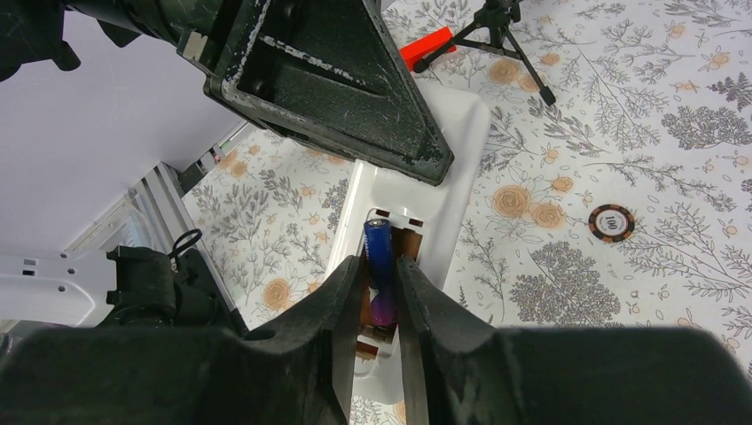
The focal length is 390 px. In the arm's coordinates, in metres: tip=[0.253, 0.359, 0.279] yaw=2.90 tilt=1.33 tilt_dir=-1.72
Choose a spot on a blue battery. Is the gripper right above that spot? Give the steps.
Blue battery: at (377, 227)
Spot straight below the gripper: (377, 263)
Offset right in the picture ≈ 0.005 m
Offset up in the picture ≈ 0.008 m
Picture right, in the arm's axes = (cos(yaw), sin(yaw)) = (cos(2.90), sin(2.90)) = (-0.971, 0.239)
Picture up, in the arm's axes = (-sin(yaw), cos(yaw)) = (-0.239, -0.971)
Move = offset right × picture right + offset up × picture up = 0.005 × (-0.971, 0.239) + 0.008 × (-0.239, -0.971) = (-0.007, -0.007) m
New position = tip + move = (0.253, 0.359) + (-0.007, -0.007) = (0.246, 0.352) m
Length of the move = √((-0.007)² + (-0.007)²) = 0.010 m
Lined up (within 0.02 m)? 0.010 < 0.02, so yes
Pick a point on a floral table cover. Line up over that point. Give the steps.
Floral table cover: at (638, 143)
Spot straight below the gripper: (377, 263)
Offset right in the picture ≈ 0.186 m
Offset up in the picture ≈ 0.190 m
Picture right, in the arm's axes = (cos(yaw), sin(yaw)) = (cos(2.90), sin(2.90)) = (-0.971, 0.239)
Picture up, in the arm's axes = (-sin(yaw), cos(yaw)) = (-0.239, -0.971)
Move = offset right × picture right + offset up × picture up = 0.186 × (-0.971, 0.239) + 0.190 × (-0.239, -0.971) = (-0.226, -0.140) m
New position = tip + move = (0.253, 0.359) + (-0.226, -0.140) = (0.027, 0.219) m
Length of the move = √((-0.226)² + (-0.140)²) = 0.266 m
Lined up before moving (within 0.02 m)? 0.266 ≥ 0.02, so no
